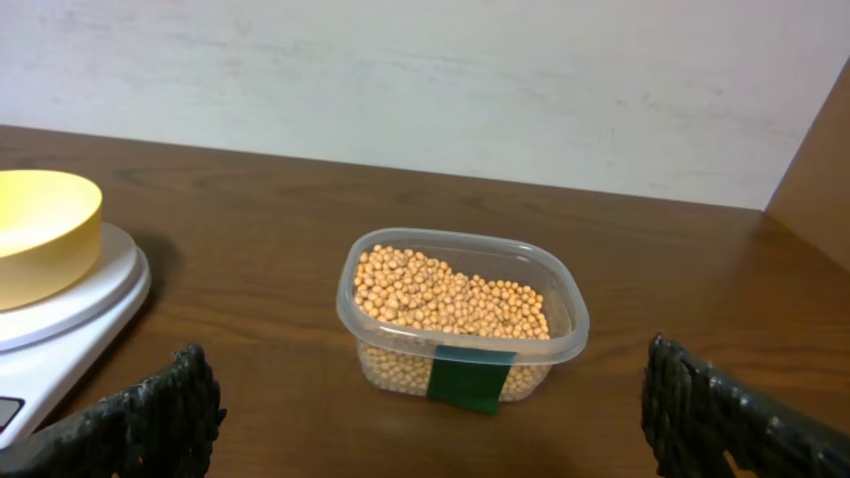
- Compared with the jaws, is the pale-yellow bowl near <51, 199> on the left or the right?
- My answer: left.
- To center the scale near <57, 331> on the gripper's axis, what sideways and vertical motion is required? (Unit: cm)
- It's 23 cm left and 9 cm down in the gripper's frame.
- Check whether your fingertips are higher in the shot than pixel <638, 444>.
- Yes.
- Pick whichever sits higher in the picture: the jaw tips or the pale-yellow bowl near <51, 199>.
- In the picture, the pale-yellow bowl near <51, 199> appears higher than the jaw tips.
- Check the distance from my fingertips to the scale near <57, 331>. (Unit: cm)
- Around 29 cm to the scale near <57, 331>.
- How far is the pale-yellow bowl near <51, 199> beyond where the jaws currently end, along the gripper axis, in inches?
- Roughly 9 in ahead of the tips.
